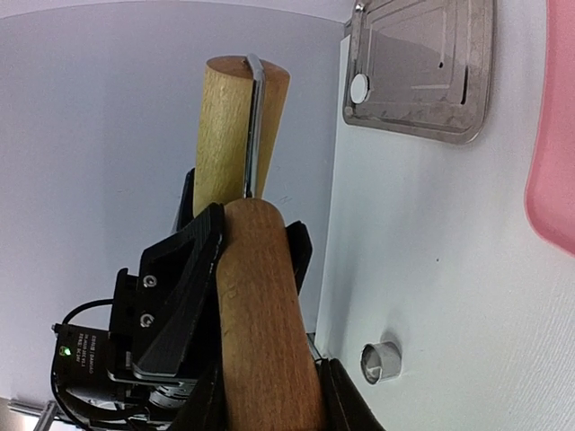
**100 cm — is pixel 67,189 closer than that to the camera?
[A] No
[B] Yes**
[B]

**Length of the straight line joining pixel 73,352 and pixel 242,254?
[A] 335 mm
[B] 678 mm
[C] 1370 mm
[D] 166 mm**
[D]

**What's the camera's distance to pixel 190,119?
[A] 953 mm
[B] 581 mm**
[B]

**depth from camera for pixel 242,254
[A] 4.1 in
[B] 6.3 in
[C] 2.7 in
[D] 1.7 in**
[A]

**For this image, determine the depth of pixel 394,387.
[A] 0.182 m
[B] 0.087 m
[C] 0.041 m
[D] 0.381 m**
[D]

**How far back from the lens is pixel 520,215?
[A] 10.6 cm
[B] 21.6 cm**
[B]

